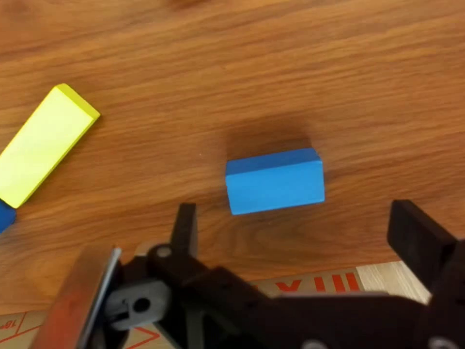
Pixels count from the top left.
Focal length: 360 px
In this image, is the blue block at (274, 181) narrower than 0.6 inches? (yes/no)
No
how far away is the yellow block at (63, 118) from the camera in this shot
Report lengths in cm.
Roughly 22.0 centimeters.
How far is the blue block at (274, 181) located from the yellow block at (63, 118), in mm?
Just about 136 millimeters.
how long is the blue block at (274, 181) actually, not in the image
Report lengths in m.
0.059 meters end to end.
